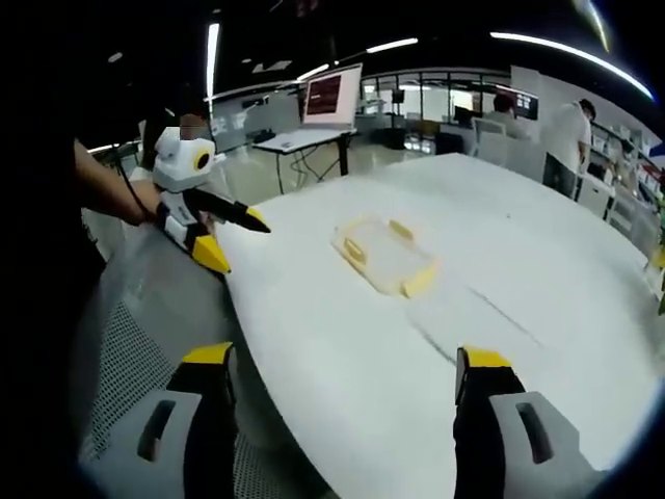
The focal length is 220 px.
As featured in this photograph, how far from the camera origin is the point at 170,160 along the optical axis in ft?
0.620

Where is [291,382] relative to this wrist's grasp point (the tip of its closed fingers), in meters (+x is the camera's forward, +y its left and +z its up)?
(0.074, 0.064, -0.082)

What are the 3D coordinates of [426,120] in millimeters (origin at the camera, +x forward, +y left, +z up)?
(4223, -2010, 3109)

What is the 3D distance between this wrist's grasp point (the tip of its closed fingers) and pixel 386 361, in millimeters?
113

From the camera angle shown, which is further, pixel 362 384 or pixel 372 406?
pixel 362 384

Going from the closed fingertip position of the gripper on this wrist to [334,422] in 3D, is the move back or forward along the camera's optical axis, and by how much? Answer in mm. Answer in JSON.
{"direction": "forward", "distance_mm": 36}

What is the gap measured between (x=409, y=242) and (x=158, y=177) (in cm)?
39.9

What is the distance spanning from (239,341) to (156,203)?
0.679ft

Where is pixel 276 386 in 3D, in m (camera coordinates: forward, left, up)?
(0.198, 0.068, -0.143)

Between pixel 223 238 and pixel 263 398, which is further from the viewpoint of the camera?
pixel 223 238

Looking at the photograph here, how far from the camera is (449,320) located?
0.798ft

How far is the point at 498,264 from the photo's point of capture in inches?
12.21

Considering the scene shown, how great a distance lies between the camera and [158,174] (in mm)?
189

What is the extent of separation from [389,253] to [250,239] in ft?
0.924

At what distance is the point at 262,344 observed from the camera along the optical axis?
9.49 inches

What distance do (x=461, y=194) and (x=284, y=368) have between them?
0.597 meters

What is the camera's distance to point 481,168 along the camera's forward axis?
777 mm

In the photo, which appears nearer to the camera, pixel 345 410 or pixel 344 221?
pixel 345 410

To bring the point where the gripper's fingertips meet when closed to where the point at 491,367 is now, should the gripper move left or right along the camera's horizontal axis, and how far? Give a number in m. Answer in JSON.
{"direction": "right", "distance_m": 0.056}

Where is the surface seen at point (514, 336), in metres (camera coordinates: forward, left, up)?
(0.203, -0.224, -0.108)

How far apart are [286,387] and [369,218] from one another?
359 millimetres

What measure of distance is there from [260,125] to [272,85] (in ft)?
3.811

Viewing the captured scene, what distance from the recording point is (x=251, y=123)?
4.377 meters

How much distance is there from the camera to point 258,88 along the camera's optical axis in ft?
13.471

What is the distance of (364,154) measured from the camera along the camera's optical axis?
427.1 centimetres

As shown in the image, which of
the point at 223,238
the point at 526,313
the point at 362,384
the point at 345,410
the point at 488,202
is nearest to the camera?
the point at 345,410

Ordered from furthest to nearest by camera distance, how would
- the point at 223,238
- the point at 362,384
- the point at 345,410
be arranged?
the point at 223,238 → the point at 362,384 → the point at 345,410
